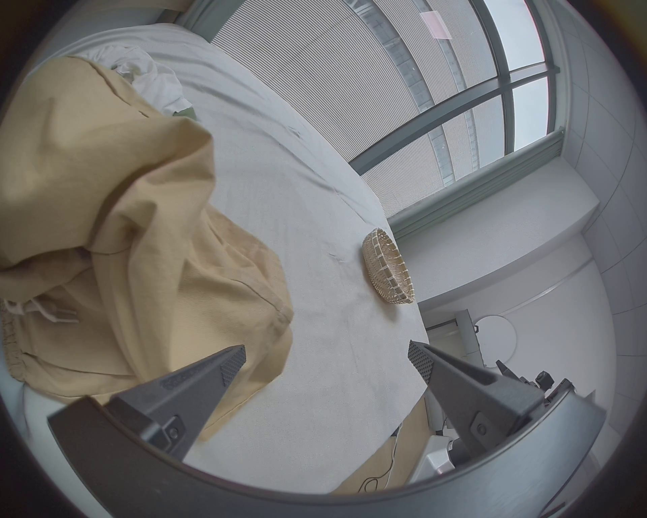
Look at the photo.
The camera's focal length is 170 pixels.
Where along the depth axis is pixel (319,130), counting from the camera? Answer in cm. Digits only.
=> 108.3
Depth of pixel (283,159) from the viewer? Answer in cm. Digits only.
=> 42.1
Depth reading at pixel (471,201)? Answer in cm. Digits only.
=> 146.5
distance camera pixel (347,379)
Answer in cm. Digits only.
=> 27.2
